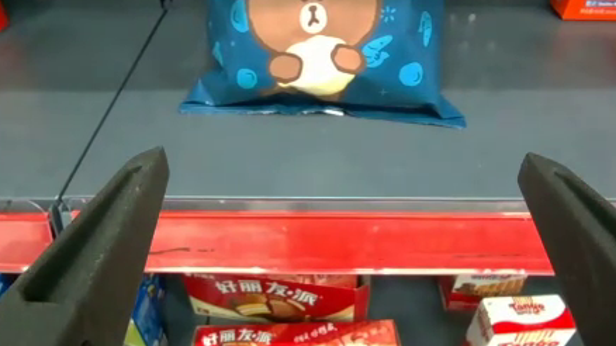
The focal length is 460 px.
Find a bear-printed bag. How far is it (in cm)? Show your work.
Pixel: (326, 14)
Edges: (208, 12), (440, 26)
Size in the image = √((440 − 208)² + (26 − 12)²) = 232 px
Real size ≈ 14.5 cm
Distance = focal length × real size ÷ size in the image = 460 × 14.5 ÷ 232 = 28.8 cm
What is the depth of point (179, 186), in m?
0.276
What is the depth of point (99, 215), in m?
0.094
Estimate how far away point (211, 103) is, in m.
0.324
